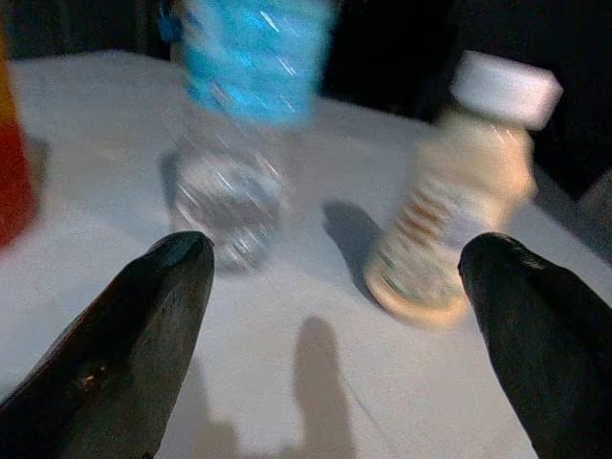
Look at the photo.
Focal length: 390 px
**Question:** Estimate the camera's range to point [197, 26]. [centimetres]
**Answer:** approx. 15.7 centimeters

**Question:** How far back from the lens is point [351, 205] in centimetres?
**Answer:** approx. 32.3 centimeters

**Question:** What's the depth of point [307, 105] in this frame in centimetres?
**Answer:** approx. 18.1 centimeters

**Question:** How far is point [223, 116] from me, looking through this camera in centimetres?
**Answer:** approx. 17.6 centimeters

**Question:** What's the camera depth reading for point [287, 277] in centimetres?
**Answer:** approx. 23.0 centimeters

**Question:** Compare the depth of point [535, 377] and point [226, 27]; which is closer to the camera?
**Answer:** point [535, 377]

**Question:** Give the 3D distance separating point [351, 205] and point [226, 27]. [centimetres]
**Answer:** approx. 19.5 centimeters

